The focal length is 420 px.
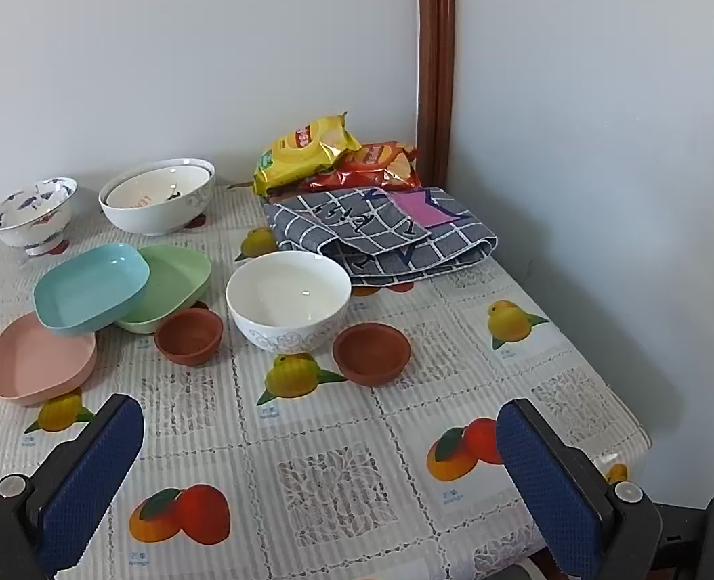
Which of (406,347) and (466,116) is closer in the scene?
(406,347)

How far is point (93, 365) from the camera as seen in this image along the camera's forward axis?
1.184 ft

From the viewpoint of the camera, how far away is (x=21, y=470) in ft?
0.872

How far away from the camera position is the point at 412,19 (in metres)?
0.686

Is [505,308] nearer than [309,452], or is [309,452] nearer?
[309,452]

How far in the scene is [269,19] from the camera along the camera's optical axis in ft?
1.989

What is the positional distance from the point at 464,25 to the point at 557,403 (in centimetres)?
65.1

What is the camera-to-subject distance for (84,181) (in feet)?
2.100

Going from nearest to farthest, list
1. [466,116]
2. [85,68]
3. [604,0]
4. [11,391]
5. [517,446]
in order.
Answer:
[517,446], [11,391], [604,0], [85,68], [466,116]

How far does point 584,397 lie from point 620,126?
0.329 meters

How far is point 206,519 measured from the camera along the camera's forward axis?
10.66 inches

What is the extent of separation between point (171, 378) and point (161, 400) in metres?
0.028

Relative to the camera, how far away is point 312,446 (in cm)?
33.0

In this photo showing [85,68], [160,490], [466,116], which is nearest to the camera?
[160,490]

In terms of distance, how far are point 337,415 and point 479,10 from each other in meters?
0.677

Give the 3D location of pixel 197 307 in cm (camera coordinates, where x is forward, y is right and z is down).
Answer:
(46.1, -18.5, 2.1)

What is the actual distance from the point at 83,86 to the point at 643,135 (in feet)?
2.788

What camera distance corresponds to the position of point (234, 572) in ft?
0.786

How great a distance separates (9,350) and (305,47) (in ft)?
2.211

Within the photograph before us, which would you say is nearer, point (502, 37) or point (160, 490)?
point (160, 490)

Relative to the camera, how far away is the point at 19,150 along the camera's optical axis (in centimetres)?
55.1

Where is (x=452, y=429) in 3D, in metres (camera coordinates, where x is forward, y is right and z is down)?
(0.348, 0.086, 0.122)

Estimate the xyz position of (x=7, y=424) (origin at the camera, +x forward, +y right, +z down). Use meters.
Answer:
(0.301, -0.356, 0.143)
